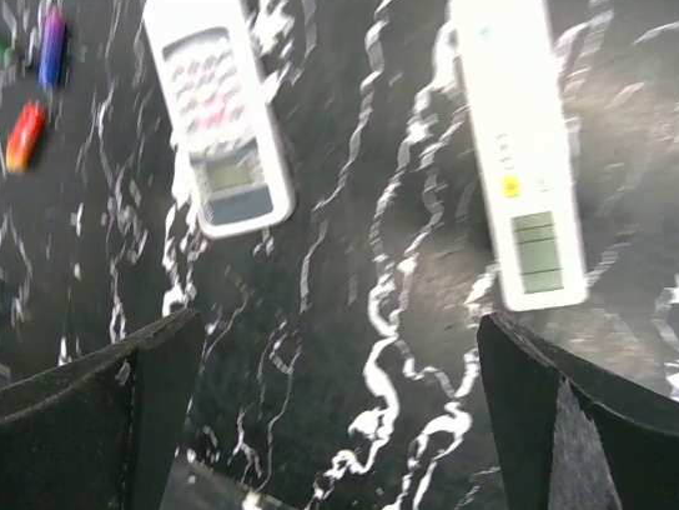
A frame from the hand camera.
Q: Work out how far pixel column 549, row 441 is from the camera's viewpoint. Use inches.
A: 3.6 inches
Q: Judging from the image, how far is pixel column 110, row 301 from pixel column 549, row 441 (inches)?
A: 12.7 inches
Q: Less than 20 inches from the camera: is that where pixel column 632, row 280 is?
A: yes
